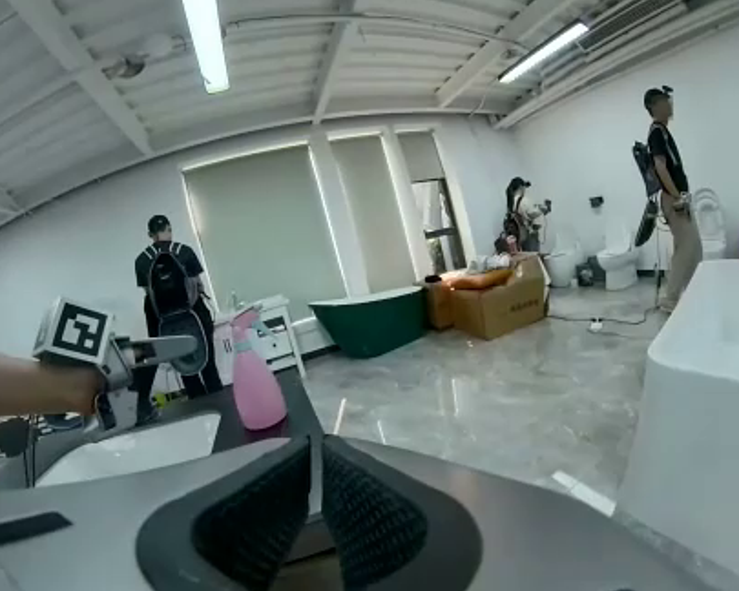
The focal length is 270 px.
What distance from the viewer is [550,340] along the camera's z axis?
7.023ft

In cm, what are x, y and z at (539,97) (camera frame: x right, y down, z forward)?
(246.8, -268.7, 318.3)

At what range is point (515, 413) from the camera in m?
1.426

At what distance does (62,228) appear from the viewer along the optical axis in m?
1.897

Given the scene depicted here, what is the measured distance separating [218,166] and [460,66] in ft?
10.262

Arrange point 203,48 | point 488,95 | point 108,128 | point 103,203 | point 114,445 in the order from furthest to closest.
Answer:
point 488,95, point 103,203, point 108,128, point 203,48, point 114,445

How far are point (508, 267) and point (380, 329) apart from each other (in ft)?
4.389

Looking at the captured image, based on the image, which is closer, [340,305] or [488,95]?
[340,305]

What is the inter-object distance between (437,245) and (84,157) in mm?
4566

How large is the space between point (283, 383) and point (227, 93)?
2.884 m

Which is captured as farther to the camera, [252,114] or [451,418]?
[252,114]

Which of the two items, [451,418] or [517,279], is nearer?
[451,418]

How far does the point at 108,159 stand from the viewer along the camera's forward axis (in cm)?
194.2

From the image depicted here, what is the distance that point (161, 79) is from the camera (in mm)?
1505

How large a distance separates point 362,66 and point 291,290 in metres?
2.598

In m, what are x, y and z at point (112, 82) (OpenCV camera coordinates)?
(-1.899, -1.712, 1.233)

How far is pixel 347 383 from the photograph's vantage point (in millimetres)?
2289

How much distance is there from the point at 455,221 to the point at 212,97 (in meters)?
3.454

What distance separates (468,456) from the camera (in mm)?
1206

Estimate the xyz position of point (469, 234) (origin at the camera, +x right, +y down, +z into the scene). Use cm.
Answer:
(144.3, -86.1, 390.0)

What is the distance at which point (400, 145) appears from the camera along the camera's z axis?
3.556 m

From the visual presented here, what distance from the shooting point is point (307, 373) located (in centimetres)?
269.7

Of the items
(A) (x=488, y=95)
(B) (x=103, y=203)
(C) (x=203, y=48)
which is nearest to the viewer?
(C) (x=203, y=48)
